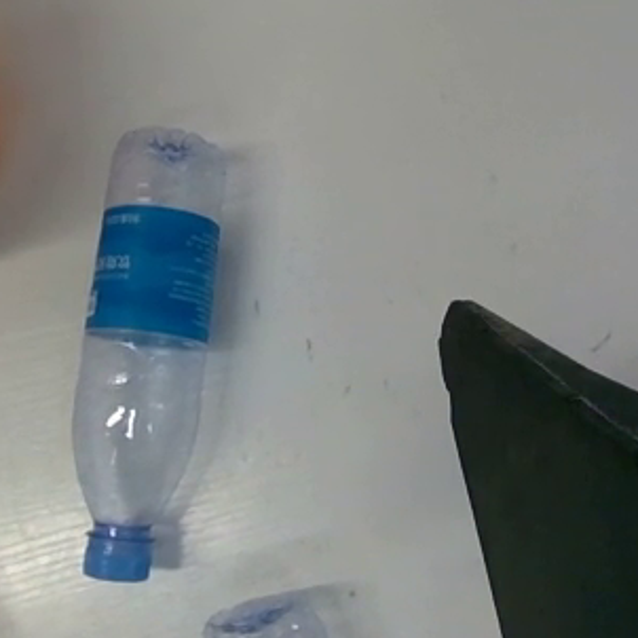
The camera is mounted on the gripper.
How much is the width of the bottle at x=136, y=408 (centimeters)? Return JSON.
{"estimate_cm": 5.9}
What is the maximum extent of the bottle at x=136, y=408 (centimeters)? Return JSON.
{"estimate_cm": 21.9}
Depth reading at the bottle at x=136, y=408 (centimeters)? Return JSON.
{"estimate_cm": 39.7}
